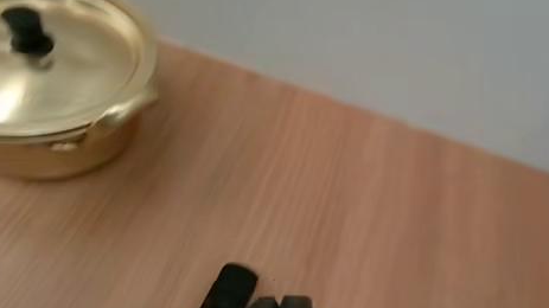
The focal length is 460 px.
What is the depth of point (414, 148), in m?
0.463
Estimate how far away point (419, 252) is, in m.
0.392
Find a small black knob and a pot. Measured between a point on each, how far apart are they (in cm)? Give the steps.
Small black knob: at (30, 40), depth ≈ 30.9 cm
Pot: at (53, 56), depth ≈ 32.2 cm
Offset across the image ≈ 1.0 cm
Depth offset = 32.2 - 30.9 = 1.3 cm
Total distance = √(offset across the image² + depth offset²) = √(1.0² + 1.3²) = 1.6 cm
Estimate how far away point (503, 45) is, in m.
0.388
